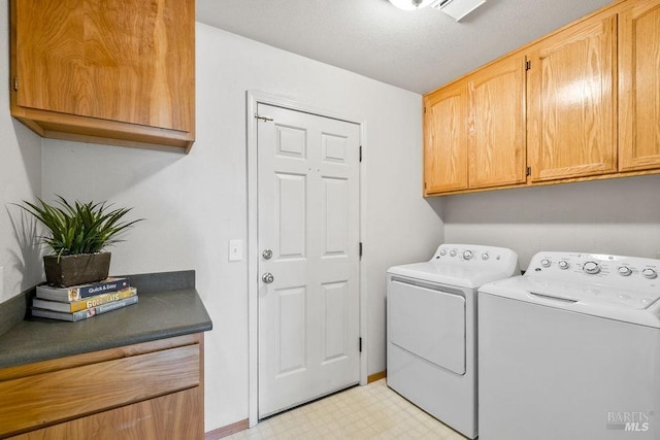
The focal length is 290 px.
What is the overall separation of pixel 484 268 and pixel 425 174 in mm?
937

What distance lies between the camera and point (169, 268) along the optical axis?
1555 mm

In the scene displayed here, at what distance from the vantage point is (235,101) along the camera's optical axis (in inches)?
68.9

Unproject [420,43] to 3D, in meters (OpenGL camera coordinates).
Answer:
(0.56, 1.10, -1.81)

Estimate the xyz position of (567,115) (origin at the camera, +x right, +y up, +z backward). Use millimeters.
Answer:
(1348, 591, -1652)

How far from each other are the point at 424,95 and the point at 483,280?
1.69m

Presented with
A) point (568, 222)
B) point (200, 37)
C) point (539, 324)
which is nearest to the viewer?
point (539, 324)

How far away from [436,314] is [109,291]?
1711 mm

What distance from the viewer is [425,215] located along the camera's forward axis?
8.63ft

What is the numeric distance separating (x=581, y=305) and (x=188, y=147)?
1.98 m

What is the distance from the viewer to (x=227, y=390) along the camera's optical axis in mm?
1723

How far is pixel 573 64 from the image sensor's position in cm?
162

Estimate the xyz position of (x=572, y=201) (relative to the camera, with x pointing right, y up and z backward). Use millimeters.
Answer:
(1621, 124, -1944)

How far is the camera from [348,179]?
217cm

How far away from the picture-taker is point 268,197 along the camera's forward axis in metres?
1.85

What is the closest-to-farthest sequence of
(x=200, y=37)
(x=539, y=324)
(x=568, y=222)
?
(x=539, y=324) < (x=200, y=37) < (x=568, y=222)

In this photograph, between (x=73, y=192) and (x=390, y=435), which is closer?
(x=73, y=192)

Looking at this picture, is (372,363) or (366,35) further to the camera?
(372,363)

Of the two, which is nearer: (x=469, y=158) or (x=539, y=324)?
(x=539, y=324)

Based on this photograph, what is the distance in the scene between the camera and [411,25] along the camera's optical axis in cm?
164

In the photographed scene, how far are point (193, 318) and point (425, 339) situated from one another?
1453mm

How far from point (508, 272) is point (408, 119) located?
1441 millimetres

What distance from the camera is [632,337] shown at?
1113 mm
